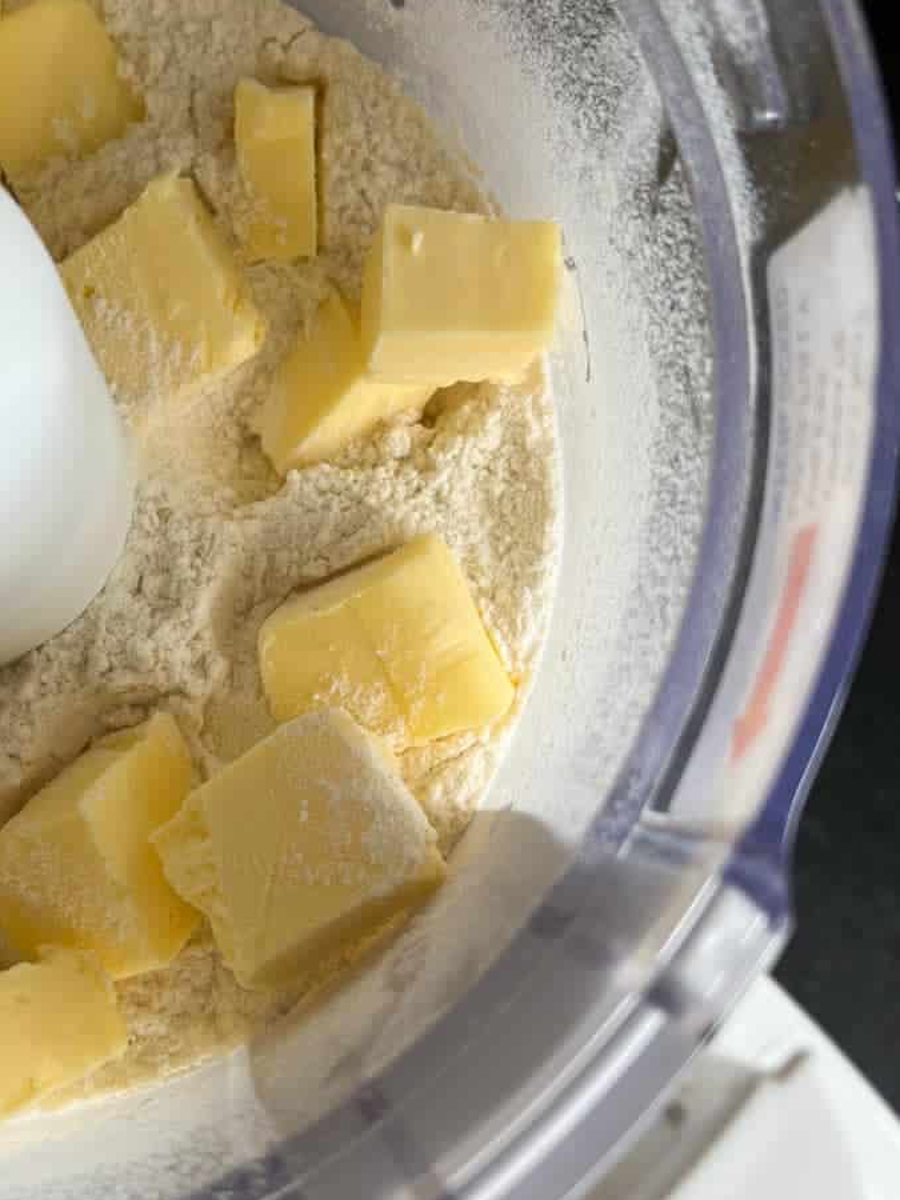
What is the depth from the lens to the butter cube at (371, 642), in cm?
21.5
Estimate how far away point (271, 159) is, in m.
0.237
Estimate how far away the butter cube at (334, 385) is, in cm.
23.0
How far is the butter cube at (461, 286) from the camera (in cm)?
21.3
